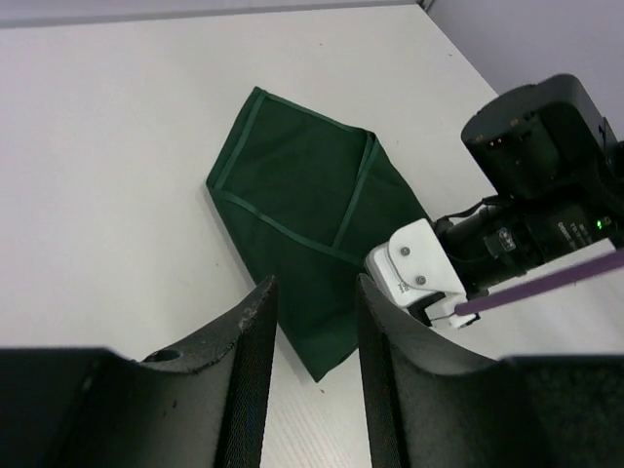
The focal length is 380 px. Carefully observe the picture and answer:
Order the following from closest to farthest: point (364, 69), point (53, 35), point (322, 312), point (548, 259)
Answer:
point (548, 259) < point (322, 312) < point (53, 35) < point (364, 69)

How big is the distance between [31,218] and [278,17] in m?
0.443

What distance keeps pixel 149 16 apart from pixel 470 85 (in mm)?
512

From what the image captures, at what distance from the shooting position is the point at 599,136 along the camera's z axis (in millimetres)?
219

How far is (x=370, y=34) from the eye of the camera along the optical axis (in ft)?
2.075

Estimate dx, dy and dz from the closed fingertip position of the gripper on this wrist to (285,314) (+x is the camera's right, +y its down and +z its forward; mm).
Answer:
(-28, 54, 202)

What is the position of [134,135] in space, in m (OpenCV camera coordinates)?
(-0.193, -0.106, 0.399)

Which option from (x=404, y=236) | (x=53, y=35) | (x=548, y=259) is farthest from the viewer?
(x=53, y=35)

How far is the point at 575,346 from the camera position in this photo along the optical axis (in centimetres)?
46.0

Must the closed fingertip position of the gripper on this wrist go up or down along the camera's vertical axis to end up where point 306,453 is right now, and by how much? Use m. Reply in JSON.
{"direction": "down", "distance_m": 0.161}

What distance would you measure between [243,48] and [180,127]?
0.560 ft

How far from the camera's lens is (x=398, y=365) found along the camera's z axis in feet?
0.234

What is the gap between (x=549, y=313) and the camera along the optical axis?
1.551 ft

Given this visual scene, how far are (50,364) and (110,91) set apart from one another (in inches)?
18.25

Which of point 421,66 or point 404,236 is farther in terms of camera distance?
point 421,66

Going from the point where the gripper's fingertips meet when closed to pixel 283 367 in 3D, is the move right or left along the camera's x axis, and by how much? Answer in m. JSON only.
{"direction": "left", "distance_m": 0.029}

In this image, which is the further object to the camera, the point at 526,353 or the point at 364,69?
the point at 364,69

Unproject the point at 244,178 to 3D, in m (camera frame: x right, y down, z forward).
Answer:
(-0.079, -0.061, 0.416)

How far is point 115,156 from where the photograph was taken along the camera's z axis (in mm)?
381

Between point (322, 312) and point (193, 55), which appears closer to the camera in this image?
point (322, 312)

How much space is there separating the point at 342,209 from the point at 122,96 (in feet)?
0.900

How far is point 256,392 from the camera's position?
0.103m

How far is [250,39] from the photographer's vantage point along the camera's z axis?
1.735 ft

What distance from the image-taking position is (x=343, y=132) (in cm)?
50.1

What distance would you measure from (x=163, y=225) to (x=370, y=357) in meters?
0.305

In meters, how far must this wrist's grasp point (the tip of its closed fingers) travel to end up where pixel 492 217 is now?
0.180

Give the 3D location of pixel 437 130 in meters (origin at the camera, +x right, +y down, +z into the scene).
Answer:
(0.179, -0.157, 0.569)
